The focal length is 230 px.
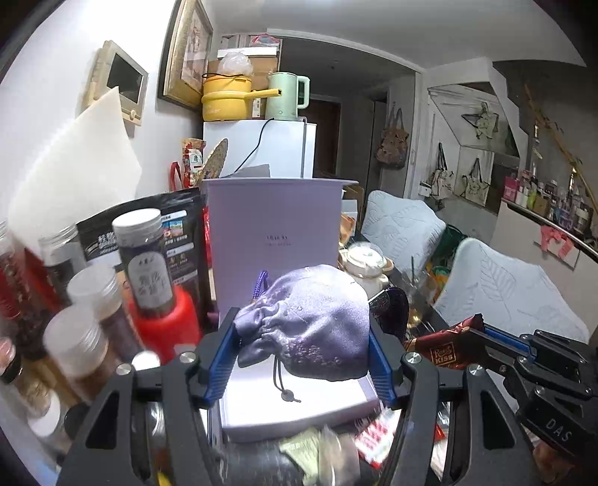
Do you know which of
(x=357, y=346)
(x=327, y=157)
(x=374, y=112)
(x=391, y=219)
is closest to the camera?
(x=357, y=346)

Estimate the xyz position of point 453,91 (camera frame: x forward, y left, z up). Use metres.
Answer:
(1.413, -1.509, 1.567)

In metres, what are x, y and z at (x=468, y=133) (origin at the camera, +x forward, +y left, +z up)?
(1.653, -1.773, 1.248)

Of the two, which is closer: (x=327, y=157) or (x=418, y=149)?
(x=418, y=149)

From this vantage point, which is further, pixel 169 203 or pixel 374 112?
pixel 374 112

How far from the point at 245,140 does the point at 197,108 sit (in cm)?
29.7

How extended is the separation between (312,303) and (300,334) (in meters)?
0.01

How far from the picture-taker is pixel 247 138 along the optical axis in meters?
0.90

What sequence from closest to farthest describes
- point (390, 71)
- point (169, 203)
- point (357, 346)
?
1. point (357, 346)
2. point (169, 203)
3. point (390, 71)

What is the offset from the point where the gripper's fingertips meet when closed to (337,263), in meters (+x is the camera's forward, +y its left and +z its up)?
(0.290, -0.073, 0.016)

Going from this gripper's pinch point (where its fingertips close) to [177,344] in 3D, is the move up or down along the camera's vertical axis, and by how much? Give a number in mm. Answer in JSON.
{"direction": "down", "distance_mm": 79}

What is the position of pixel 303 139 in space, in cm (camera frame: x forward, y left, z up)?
(94.6, -2.4, 51.3)

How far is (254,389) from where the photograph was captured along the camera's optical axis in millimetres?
309

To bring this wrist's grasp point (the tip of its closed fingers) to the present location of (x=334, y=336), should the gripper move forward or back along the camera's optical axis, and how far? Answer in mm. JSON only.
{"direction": "back", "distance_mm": 43}

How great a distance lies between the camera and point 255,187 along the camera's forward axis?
1.110 ft

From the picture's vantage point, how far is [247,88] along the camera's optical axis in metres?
0.79

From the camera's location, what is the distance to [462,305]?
0.46 meters

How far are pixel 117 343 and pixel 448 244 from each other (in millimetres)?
2276

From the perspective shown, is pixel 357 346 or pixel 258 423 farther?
pixel 258 423

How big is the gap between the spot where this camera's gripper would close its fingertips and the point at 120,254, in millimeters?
198

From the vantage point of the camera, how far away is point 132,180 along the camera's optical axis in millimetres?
401

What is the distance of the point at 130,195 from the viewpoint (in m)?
0.40

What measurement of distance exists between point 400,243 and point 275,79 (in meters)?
0.88

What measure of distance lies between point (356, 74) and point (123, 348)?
285.2 cm

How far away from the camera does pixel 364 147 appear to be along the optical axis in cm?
302.6

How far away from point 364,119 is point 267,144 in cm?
272.4

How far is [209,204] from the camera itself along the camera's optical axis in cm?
33.2
